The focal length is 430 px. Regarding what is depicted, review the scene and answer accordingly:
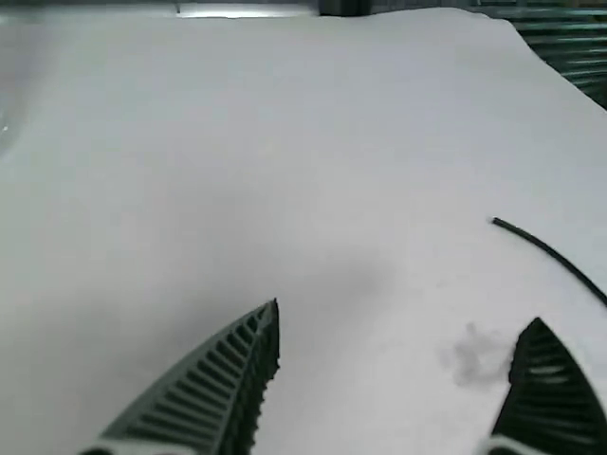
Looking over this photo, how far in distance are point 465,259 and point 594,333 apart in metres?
0.077

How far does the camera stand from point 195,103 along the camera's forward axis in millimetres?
268

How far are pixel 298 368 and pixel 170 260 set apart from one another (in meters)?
0.078

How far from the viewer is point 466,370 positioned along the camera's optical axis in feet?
0.659

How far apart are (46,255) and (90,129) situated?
8.1cm

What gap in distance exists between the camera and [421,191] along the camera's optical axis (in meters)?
0.253

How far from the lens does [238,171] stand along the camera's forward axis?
0.797ft

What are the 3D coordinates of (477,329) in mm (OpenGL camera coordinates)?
(91, -53, -213)

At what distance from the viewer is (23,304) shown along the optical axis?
7.25 inches

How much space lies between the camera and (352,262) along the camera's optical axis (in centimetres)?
21.7

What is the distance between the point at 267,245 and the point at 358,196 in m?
0.062

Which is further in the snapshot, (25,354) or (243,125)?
(243,125)

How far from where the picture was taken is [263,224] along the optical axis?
22.4cm

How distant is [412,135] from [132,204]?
0.177m

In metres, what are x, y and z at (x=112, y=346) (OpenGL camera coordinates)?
(-0.076, -0.052, -0.181)

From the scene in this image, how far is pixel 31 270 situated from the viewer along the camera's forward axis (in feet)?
0.633

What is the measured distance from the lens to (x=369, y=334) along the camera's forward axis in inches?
7.86

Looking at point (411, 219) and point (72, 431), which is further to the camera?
point (411, 219)

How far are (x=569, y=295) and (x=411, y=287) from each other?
9.6 cm

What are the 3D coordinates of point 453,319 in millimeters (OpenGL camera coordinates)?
(79, -48, -213)
